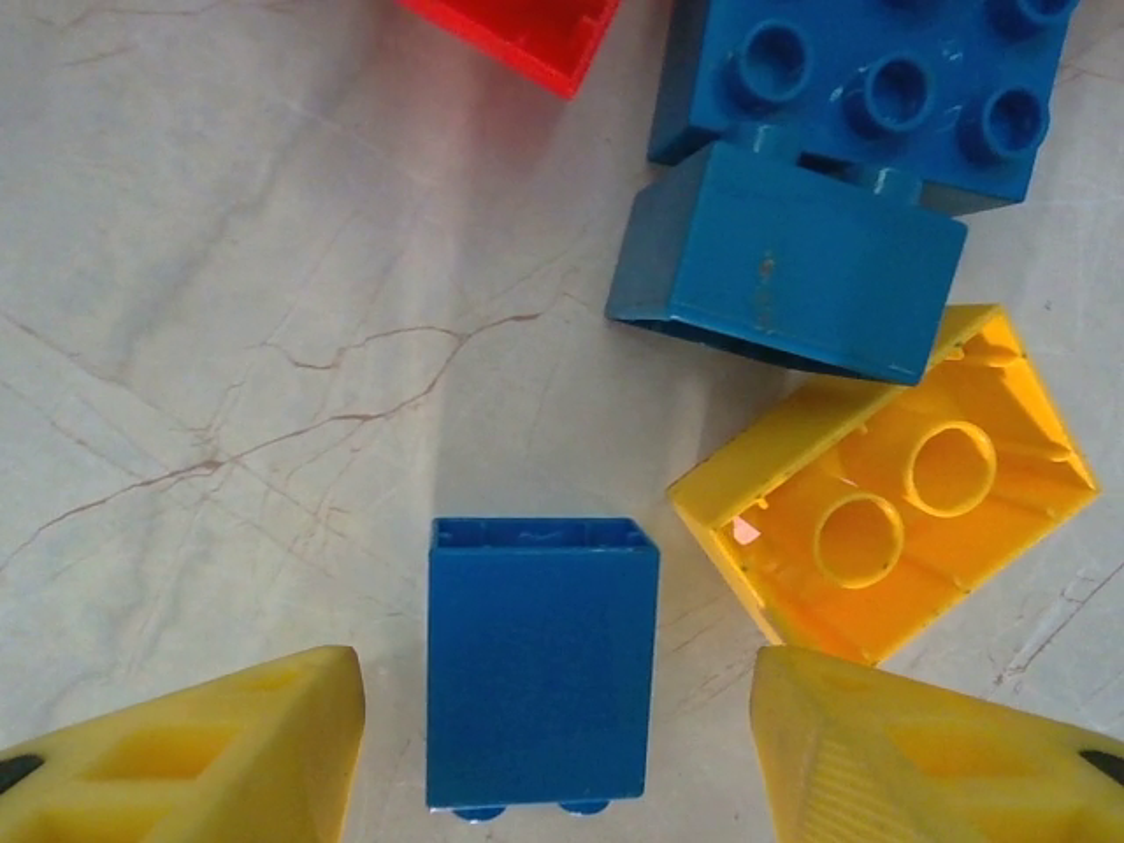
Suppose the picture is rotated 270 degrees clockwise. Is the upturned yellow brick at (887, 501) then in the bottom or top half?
top
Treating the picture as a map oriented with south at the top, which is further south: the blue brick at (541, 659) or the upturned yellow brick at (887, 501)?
the upturned yellow brick
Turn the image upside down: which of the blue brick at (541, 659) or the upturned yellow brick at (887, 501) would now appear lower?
the upturned yellow brick
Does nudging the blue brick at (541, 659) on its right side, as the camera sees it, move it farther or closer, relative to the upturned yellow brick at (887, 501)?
farther
